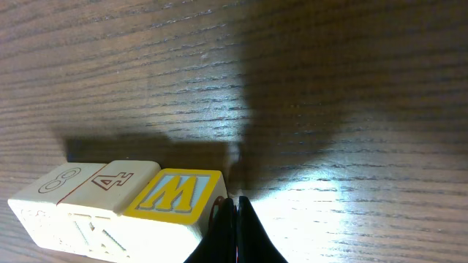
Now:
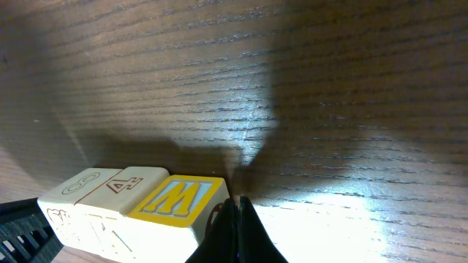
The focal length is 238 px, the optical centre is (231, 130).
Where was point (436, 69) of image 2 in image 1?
[275, 57]
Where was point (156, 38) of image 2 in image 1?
[54, 34]
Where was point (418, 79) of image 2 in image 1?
[265, 66]
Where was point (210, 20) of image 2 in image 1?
[98, 18]
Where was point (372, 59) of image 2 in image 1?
[229, 49]
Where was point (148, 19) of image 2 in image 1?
[44, 16]
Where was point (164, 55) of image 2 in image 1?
[65, 51]
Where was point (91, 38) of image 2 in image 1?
out of view
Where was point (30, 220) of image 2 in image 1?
out of view
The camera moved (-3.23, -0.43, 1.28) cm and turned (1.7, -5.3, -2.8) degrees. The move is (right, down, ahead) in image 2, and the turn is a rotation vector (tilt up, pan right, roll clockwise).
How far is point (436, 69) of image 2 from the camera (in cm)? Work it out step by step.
In image 1: (275, 57)
Lens distortion: small
Without the rotation = (275, 57) rotated by (-1.7, 5.3, 2.8) degrees = (301, 66)
Disparity in x = 301 − 436 = -135 px
Pixels from centre = 301 − 231 = 70 px
Depth = (focal length × move right − pixels from centre × move ahead) / disparity = (238 × (-3.23) − 70 × 1.28) / (-135) = (-768.74 − 89.6) / (-135) = -858.34 / (-135) = 6.4 cm
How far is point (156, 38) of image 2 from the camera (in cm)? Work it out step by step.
In image 1: (54, 34)
Lens distortion: small
Without the rotation = (54, 34) rotated by (-1.7, 5.3, 2.8) degrees = (92, 40)
Disparity in x = 92 − 156 = -64 px
Pixels from centre = 92 − 231 = -139 px
Depth = (focal length × move right − pixels from centre × move ahead) / disparity = (238 × (-3.23) − (-139) × 1.28) / (-64) = (-768.74 − (-177.92)) / (-64) = -590.82 / (-64) = 9.2 cm
